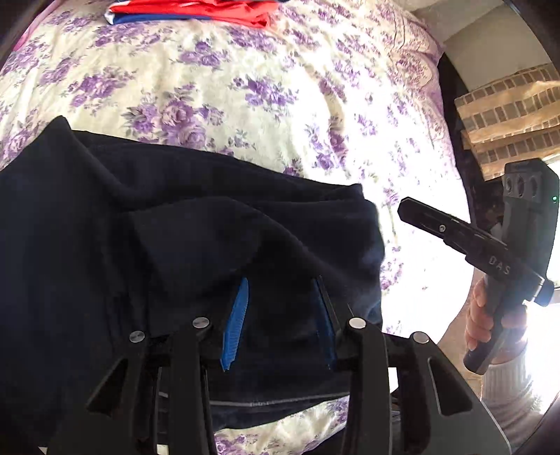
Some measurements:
spatial distance the floral bedsheet at (265, 87) to pixel (331, 122) (m)	0.093
pixel (238, 51) depth (m)	0.186
pixel (246, 153) rearward offset from the dark navy pants at (147, 245) (m)	0.064
farther of pixel (251, 93) and pixel (145, 341)	pixel (251, 93)
pixel (251, 93) to the dark navy pants at (147, 245) dist (m)	0.174
